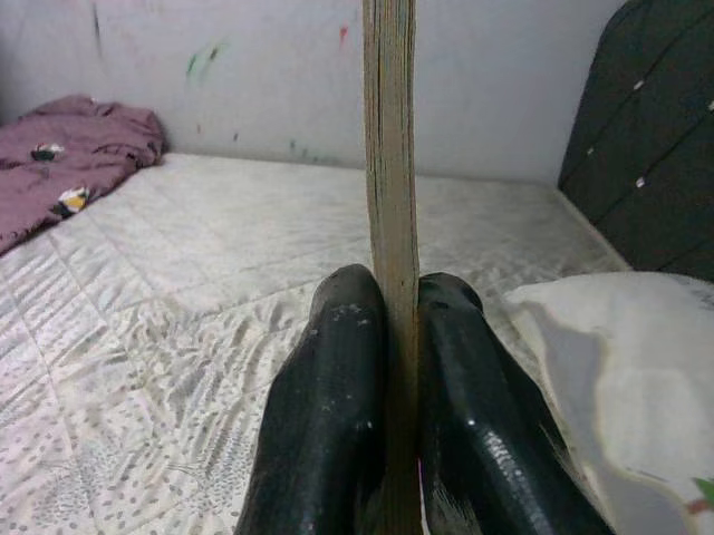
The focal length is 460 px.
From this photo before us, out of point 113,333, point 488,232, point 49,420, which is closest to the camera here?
point 49,420

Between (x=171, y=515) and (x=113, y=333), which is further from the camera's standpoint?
(x=113, y=333)

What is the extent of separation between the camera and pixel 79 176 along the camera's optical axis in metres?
1.141

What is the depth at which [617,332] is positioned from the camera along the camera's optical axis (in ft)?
1.776

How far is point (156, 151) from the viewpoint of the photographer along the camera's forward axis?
4.436 ft

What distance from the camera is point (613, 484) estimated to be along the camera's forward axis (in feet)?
1.454

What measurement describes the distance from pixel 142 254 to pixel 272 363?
42.1 cm

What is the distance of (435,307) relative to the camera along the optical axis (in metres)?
0.077

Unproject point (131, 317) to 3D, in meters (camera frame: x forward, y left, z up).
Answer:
(0.720, 0.362, -0.080)

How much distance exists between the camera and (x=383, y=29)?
0.082 metres

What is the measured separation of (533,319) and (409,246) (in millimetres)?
646

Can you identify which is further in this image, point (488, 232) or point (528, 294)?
point (488, 232)

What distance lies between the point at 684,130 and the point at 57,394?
1.104 m

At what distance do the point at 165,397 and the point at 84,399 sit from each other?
0.325ft

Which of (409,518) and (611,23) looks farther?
(611,23)

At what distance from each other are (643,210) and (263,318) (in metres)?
0.797

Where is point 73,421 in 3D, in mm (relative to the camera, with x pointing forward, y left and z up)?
(543, 343, -186)

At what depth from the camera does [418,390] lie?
0.077 meters

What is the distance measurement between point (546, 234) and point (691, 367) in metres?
0.659

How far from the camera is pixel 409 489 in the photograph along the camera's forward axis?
0.265ft

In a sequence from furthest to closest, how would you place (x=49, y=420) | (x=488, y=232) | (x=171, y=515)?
(x=488, y=232) > (x=49, y=420) > (x=171, y=515)

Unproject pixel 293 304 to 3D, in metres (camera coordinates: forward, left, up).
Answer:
(0.776, 0.112, -0.065)

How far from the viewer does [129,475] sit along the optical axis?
48.8cm
